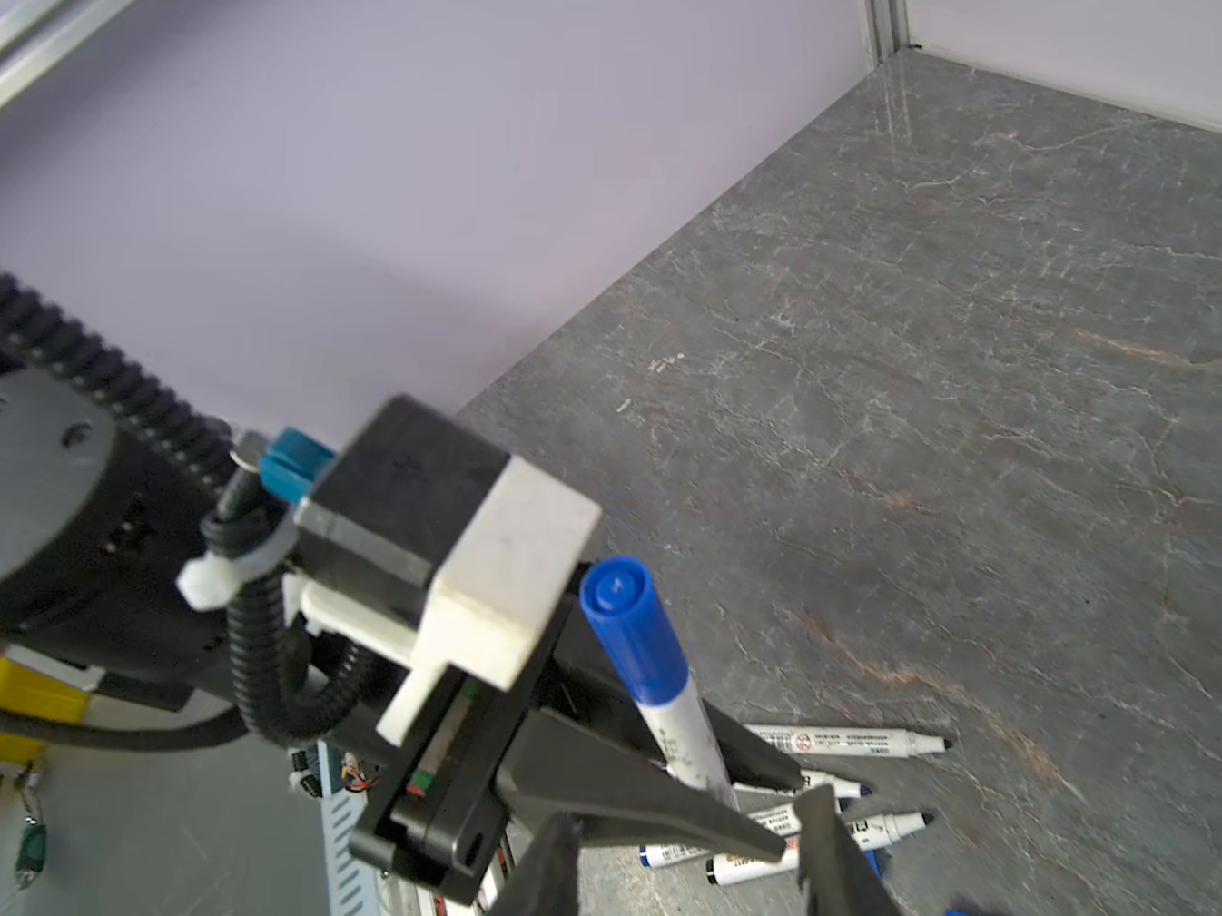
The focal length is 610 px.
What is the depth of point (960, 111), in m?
0.59
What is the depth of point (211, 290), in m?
0.56
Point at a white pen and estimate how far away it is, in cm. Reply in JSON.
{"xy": [876, 832], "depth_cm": 31.8}
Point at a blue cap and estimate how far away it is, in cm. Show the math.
Location: (622, 605)
Edge pixels: (603, 645), (667, 618)
Size in the image = √((667 - 603)² + (645 - 618)²) = 69 px
Actual size ≈ 1.2 cm
Depth = focal length · actual size / size in the image = 610 · 1.2 / 69 = 10.6 cm
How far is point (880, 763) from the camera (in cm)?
34.4
